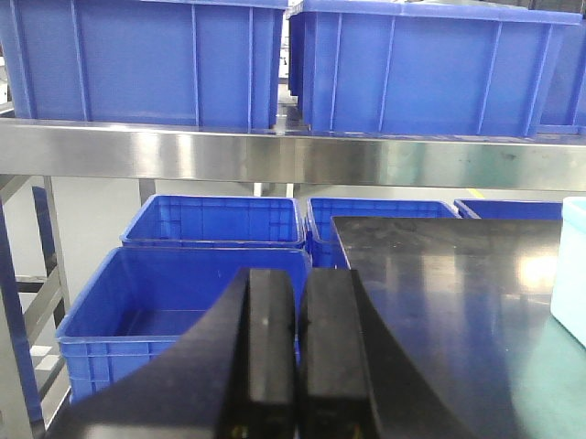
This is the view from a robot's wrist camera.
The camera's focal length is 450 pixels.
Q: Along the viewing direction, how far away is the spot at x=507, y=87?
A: The spot at x=507, y=87 sits about 59.2 centimeters away.
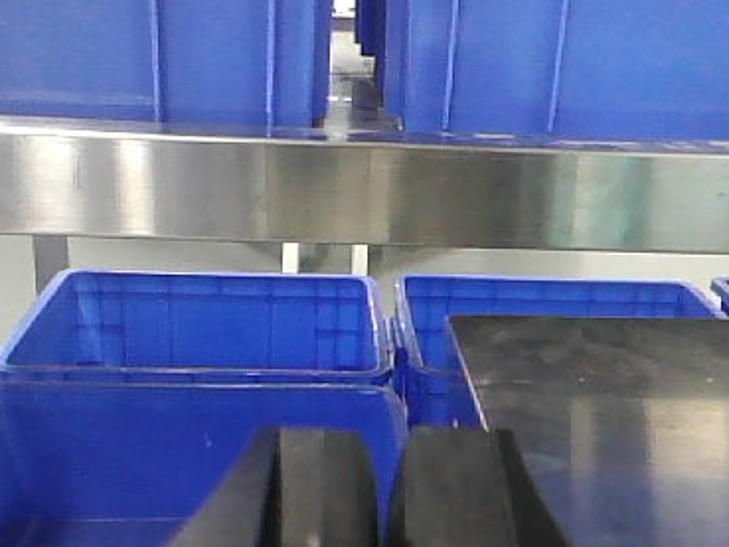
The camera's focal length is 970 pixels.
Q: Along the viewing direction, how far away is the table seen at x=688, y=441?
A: The table seen at x=688, y=441 sits about 44.9 centimeters away.
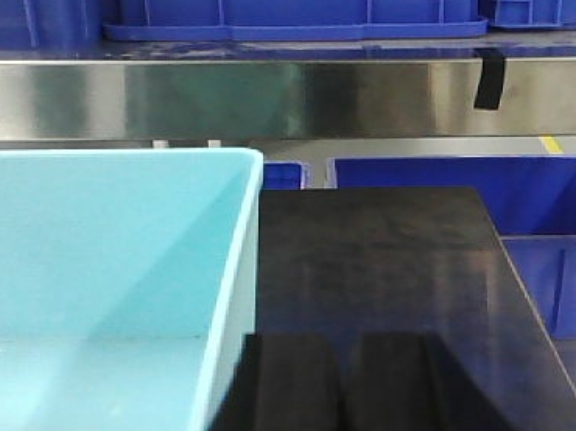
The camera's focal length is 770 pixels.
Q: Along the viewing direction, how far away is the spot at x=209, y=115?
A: The spot at x=209, y=115 sits about 55.9 centimeters away.
